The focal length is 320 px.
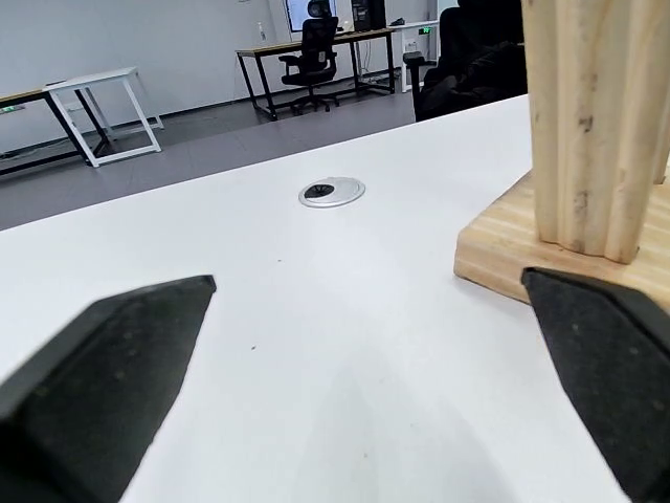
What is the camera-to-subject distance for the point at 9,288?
24.6 centimetres

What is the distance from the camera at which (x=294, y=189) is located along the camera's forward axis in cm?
34.2

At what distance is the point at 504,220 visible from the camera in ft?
0.642

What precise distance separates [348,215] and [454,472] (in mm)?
213

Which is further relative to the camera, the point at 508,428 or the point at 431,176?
the point at 431,176

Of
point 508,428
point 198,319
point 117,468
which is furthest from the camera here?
point 508,428

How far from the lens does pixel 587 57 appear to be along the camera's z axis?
0.386ft

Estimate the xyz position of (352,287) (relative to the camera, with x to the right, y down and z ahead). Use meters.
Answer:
(0.003, 0.012, 0.204)

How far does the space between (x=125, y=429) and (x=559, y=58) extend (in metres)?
0.182

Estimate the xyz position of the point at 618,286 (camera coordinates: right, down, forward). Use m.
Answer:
(0.058, 0.004, 0.068)

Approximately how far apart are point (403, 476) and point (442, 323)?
7.9cm

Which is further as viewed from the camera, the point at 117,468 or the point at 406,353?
the point at 406,353

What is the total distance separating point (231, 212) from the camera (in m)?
0.312

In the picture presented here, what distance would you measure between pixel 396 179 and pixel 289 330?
0.220 meters

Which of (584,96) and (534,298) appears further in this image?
(584,96)

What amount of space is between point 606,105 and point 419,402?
0.141 meters

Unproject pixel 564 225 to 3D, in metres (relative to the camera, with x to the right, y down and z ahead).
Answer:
(0.110, -0.022, 0.162)

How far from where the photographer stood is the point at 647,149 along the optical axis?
12.4 centimetres

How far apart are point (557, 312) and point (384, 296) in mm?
118

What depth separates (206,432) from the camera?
135 mm

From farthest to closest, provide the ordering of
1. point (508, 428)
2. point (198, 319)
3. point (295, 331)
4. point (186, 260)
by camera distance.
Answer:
1. point (186, 260)
2. point (295, 331)
3. point (508, 428)
4. point (198, 319)

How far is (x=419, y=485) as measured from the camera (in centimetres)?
11.2

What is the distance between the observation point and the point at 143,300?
0.224 ft
